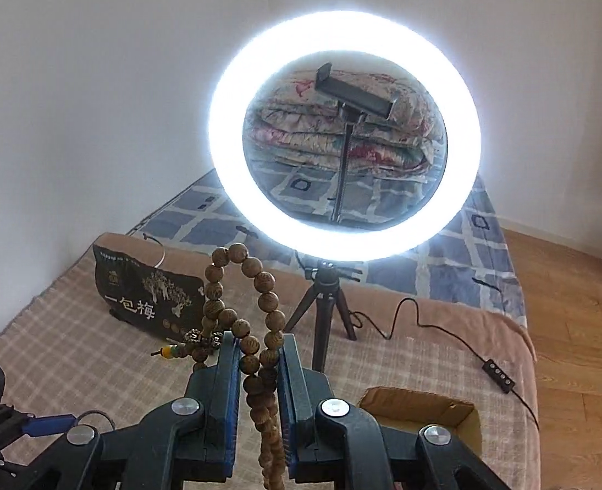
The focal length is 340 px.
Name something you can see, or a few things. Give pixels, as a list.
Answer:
- long brown wooden bead necklace (250, 366)
- ring light (346, 135)

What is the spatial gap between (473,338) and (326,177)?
0.74 m

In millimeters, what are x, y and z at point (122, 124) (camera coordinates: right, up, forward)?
(-433, 307, 720)

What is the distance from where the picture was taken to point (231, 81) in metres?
0.26

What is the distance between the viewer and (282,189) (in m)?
1.03

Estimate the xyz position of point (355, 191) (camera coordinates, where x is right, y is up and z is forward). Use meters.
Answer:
(0.173, 0.167, 1.047)

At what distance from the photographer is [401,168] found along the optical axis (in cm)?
112.0

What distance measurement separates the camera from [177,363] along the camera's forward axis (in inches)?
18.96

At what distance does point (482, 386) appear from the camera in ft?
1.51

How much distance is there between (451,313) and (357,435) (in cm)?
60.3

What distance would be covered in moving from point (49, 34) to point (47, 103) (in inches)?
5.93

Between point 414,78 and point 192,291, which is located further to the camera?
point 192,291

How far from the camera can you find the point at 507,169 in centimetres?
141.0

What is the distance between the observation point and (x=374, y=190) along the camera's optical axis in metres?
1.06

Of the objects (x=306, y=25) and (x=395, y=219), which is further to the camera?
(x=395, y=219)

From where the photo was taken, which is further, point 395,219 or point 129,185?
point 129,185

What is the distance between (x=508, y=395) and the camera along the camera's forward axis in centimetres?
44.1

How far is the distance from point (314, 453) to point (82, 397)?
50.7cm
